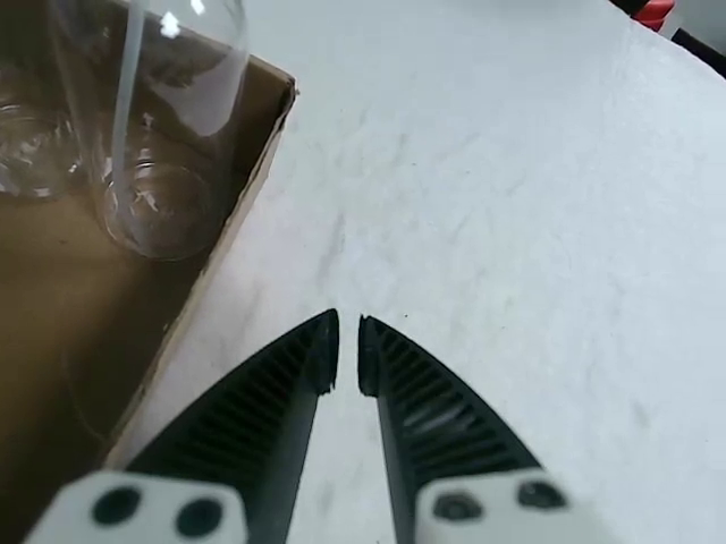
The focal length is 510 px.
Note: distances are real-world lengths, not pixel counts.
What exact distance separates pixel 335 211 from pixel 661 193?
0.691ft

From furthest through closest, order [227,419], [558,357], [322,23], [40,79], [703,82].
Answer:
[703,82], [322,23], [558,357], [40,79], [227,419]

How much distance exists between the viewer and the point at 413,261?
22.1 cm

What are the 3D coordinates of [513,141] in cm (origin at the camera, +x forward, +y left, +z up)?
(28.3, -7.6, 7.3)

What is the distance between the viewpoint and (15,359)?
0.492ft

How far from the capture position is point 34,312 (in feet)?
0.517

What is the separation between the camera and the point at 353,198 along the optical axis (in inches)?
8.86

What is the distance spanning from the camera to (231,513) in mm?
71

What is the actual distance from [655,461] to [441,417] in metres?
0.167

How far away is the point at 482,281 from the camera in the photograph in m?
0.229

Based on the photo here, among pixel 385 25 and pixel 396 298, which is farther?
pixel 385 25

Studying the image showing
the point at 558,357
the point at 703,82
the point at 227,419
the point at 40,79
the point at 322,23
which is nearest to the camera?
the point at 227,419

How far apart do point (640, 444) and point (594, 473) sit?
0.029m

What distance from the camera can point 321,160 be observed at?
229 mm

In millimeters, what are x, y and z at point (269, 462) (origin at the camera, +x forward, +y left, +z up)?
(86, 18, -32)

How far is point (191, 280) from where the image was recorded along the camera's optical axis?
0.180m

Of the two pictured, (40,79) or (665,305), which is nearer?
(40,79)

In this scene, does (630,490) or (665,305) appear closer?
(630,490)

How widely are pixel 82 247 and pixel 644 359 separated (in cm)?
23.9

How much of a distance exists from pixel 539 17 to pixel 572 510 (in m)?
0.361

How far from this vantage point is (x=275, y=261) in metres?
0.197

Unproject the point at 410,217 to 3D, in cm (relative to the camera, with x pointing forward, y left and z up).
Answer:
(23.1, -1.6, 2.5)

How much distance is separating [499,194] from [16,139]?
204mm
